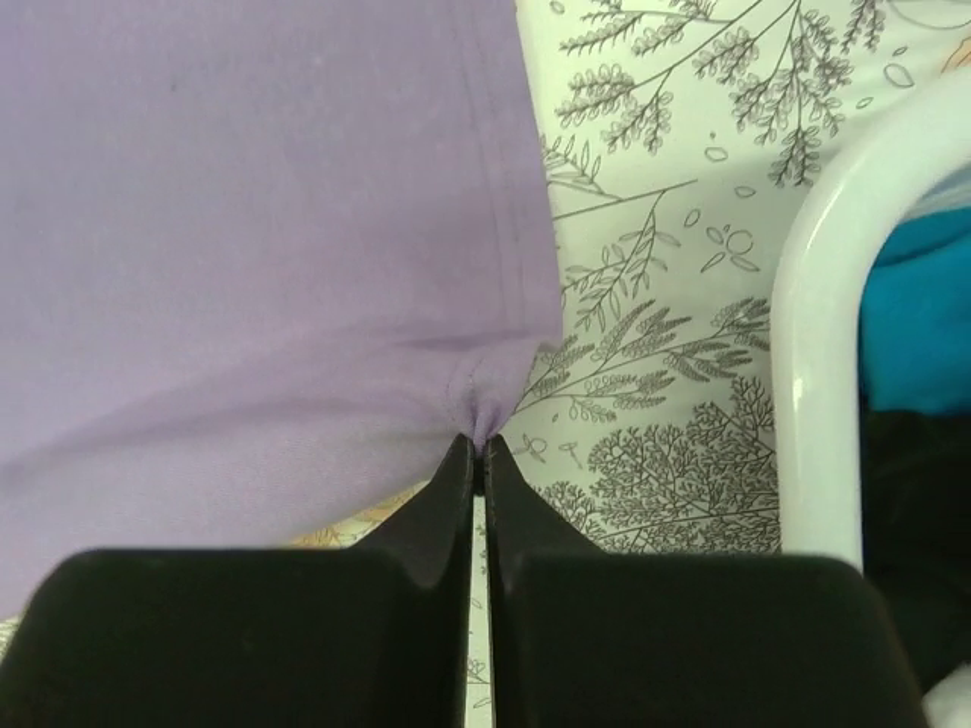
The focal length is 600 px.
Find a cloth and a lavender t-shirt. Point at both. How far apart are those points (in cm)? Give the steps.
Cloth: pixel (915, 310), depth ≈ 14.7 cm
Lavender t-shirt: pixel (278, 258), depth ≈ 20.4 cm
Difference across the image ≈ 18.0 cm
Depth difference = 20.4 − 14.7 = 5.7 cm
Distance = √(difference across the image² + depth difference²) = √(18.0² + 5.7²) = 18.9 cm
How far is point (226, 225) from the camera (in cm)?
20.2
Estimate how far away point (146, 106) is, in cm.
19.4
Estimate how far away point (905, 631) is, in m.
0.132
